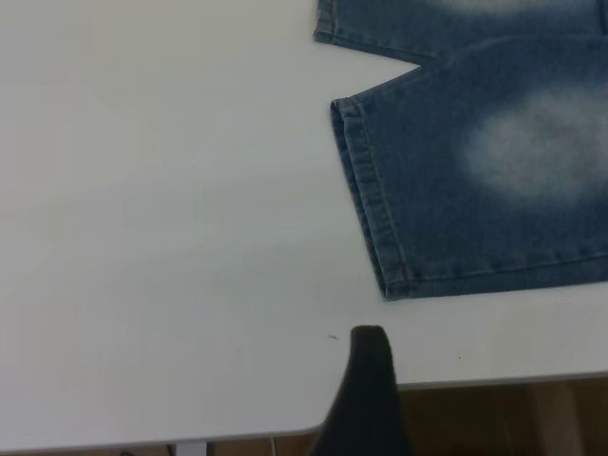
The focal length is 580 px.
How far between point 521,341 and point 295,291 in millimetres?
149

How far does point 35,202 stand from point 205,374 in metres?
0.177

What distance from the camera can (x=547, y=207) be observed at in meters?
0.410

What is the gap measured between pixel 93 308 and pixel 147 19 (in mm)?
232

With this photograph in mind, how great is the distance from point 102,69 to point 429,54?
9.94 inches

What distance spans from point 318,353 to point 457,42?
0.859ft

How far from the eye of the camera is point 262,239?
406 millimetres

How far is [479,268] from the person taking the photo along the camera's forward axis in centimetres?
39.7

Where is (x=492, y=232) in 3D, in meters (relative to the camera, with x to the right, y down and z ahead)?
(0.126, -0.002, 0.407)

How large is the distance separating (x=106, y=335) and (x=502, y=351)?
0.256m

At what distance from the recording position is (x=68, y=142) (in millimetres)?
433

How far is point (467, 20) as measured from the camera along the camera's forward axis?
457 mm

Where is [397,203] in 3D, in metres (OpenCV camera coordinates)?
(0.062, -0.023, 0.418)

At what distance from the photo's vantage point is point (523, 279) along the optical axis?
39.5cm

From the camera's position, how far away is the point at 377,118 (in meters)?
0.436

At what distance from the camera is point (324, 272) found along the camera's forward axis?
1.301 feet

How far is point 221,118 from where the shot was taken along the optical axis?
1.437 feet

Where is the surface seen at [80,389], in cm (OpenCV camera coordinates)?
(-14.8, 9.9, 37.6)
